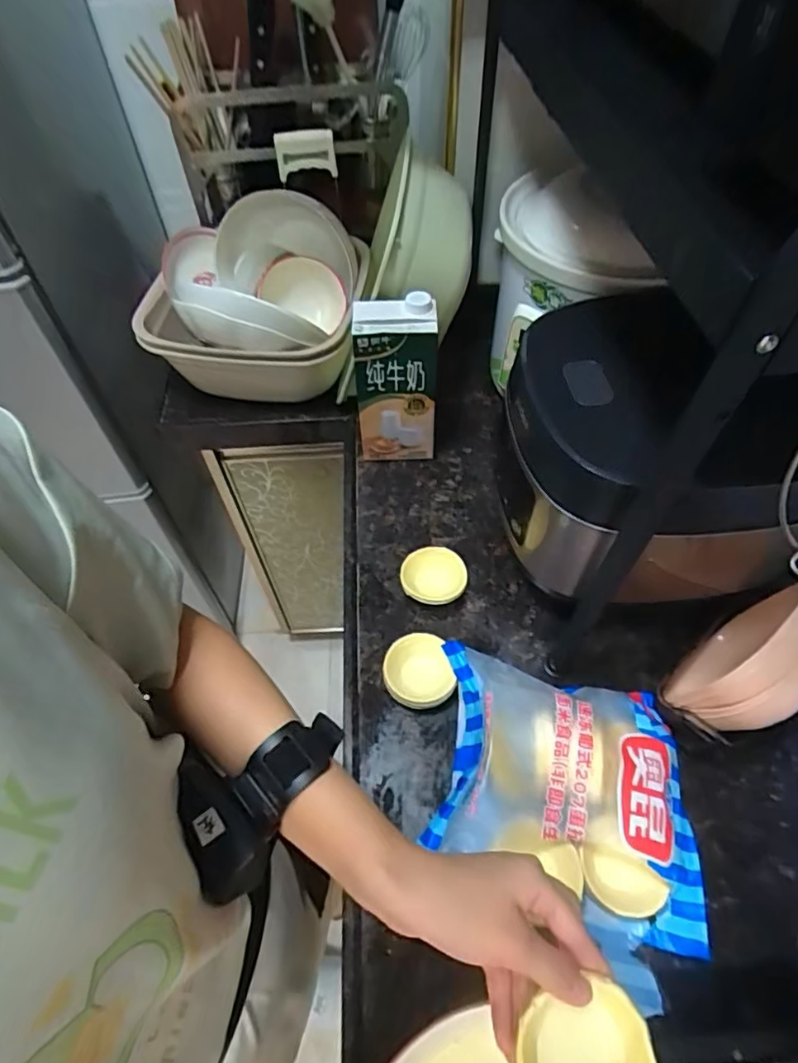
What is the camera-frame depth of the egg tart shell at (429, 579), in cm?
60.7
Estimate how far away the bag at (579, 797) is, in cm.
46.1
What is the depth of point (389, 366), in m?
0.622
